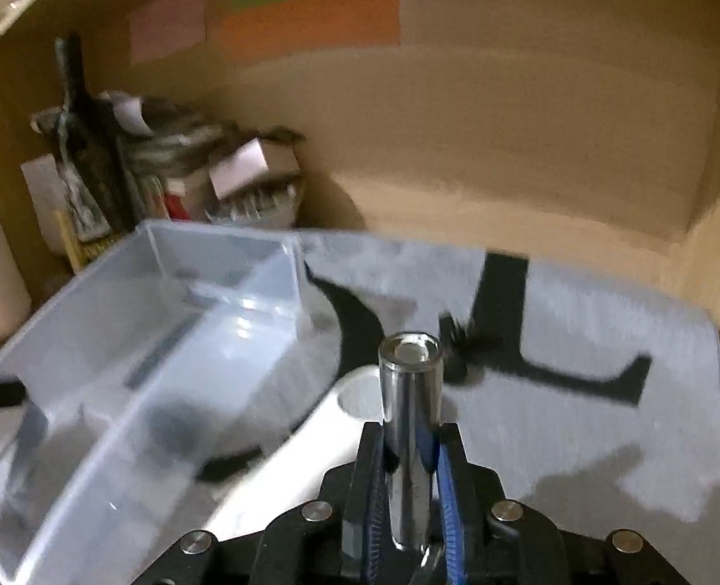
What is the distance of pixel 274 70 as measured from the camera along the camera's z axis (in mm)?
382

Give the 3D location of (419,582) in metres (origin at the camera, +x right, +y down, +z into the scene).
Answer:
(0.024, 0.130, 0.141)

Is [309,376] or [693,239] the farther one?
[693,239]

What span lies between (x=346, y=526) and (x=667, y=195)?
40.9 cm

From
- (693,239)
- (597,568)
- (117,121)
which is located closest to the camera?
(597,568)

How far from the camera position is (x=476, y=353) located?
260mm

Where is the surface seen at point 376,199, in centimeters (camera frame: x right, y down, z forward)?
(1.7, -10.4, 43.0)

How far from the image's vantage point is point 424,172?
39.4 cm

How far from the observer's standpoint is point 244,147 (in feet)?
1.23

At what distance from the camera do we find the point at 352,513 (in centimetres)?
7.3

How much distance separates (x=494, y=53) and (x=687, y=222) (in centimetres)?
25.7

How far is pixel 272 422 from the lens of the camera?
0.23 m

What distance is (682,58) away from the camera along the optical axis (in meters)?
0.22

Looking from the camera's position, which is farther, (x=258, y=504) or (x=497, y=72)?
(x=497, y=72)

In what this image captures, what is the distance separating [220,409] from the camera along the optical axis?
234 millimetres

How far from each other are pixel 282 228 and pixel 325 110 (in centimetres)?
13.6

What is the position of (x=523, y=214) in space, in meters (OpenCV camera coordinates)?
(0.166, -0.085, 0.377)

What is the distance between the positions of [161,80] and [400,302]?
1.464 ft

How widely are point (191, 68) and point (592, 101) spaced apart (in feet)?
1.49

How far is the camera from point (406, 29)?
0.32m

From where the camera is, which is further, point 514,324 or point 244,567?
point 514,324

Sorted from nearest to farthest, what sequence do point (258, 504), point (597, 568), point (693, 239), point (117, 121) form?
point (597, 568) < point (258, 504) < point (693, 239) < point (117, 121)
